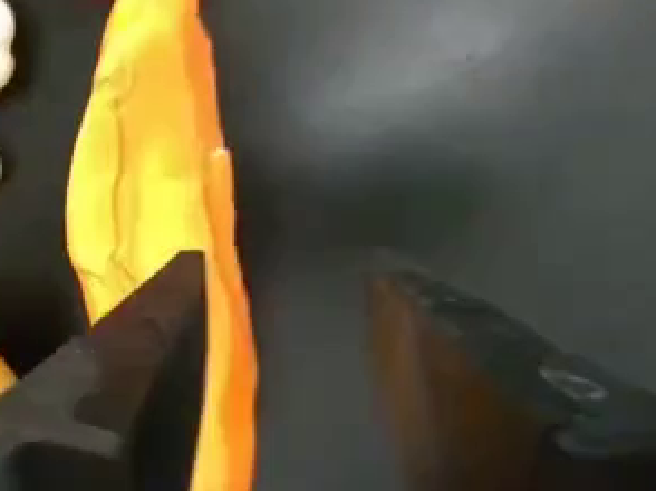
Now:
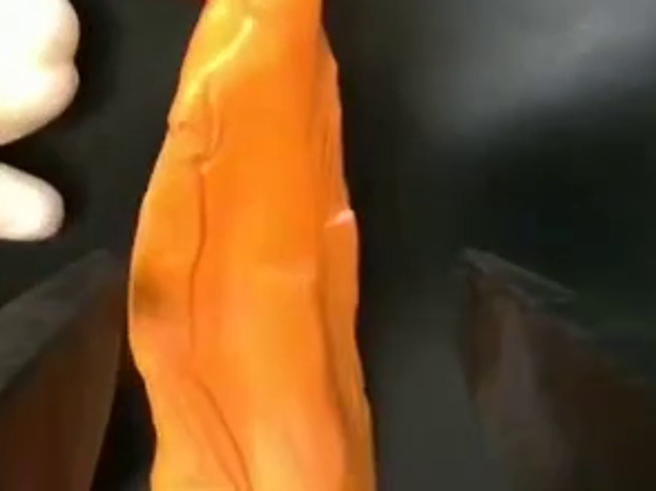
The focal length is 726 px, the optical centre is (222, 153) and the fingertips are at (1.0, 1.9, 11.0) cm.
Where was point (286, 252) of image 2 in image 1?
[183, 169]
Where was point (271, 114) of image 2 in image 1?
[168, 69]
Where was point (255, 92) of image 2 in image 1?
[156, 52]
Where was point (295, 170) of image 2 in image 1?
[186, 110]
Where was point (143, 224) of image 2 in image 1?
[78, 153]
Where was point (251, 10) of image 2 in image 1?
out of view
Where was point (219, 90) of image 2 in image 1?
[131, 51]
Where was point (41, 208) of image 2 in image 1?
out of view
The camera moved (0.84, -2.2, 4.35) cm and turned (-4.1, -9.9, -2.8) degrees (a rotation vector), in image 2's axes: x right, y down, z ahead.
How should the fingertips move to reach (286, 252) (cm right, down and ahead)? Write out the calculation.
Same point in image 1: (183, 169)
Lens distortion: small
Corrected for the turn = (183, 169) rotated by (4.1, 9.9, 2.8) degrees = (309, 118)
Parallax in y = 118 - 252 = -134 px
Pixels from centre = 118 - 153 = -35 px
Depth = (focal length * move down - pixels from centre * move ahead) / parallax = (726 * (-2.2) - (-35) * 4.35) / (-134) = (-1597.2 - (-152.25)) / (-134) = -1444.95 / (-134) = 10.8 cm
Right of the camera = (x - centre x) * depth / focal length = (286 - 222) * 10.8 / 726 = 1.0 cm
Down from the camera = (y - centre y) * depth / focal length = (252 - 153) * 10.8 / 726 = 1.5 cm
Offset = (right, down, depth) - fingertips = (1.0, 1.5, 10.8) - (1.0, 1.9, 11.0) = (0.0, -0.4, -0.2) cm
Would the fingertips close on that exact spot? yes
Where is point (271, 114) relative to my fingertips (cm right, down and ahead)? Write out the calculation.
Same point in image 1: (168, 69)
Lens distortion: small
Corrected for the turn = (168, 69) rotated by (4.1, 9.9, 2.8) degrees = (299, 16)
Parallax in y = 16 - 114 = -98 px
Pixels from centre = 16 - 153 = -137 px
Depth = (focal length * move down - pixels from centre * move ahead) / parallax = (726 * (-2.2) - (-137) * 4.35) / (-98) = (-1597.2 - (-595.95)) / (-98) = -1001.25 / (-98) = 10.2 cm
Right of the camera = (x - centre x) * depth / focal length = (271 - 222) * 10.2 / 726 = 0.7 cm
Down from the camera = (y - centre y) * depth / focal length = (114 - 153) * 10.2 / 726 = -0.5 cm
Offset = (right, down, depth) - fingertips = (0.7, -0.5, 10.2) - (1.0, 1.9, 11.0) = (-0.3, -2.4, -0.8) cm
Would the fingertips close on that exact spot? no
